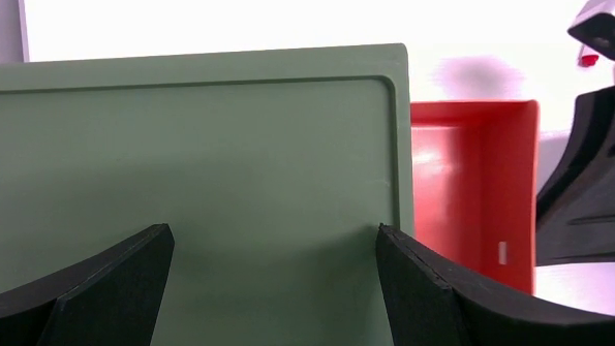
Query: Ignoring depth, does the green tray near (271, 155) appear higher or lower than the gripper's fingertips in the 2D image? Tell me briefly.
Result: The green tray near (271, 155) is higher in the 2D image.
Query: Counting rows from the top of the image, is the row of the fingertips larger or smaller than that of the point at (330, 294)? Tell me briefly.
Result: The row number is smaller for the fingertips.
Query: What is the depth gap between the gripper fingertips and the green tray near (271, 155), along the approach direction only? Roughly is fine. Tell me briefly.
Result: Still 2cm.
